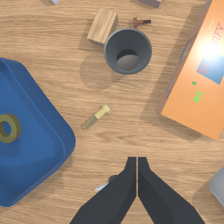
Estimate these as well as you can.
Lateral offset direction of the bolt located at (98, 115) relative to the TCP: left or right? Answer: The answer is left.
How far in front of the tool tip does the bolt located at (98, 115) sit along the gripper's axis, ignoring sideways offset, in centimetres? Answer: About 19.5 centimetres, forward only.
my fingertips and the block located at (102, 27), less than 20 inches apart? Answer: yes
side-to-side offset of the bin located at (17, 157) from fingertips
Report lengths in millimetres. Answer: Something like 249 millimetres to the left.
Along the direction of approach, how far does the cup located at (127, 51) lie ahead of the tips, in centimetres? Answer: That'd be 21.2 centimetres.
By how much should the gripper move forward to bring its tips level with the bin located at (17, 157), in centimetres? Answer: 19.7 centimetres along the approach axis.
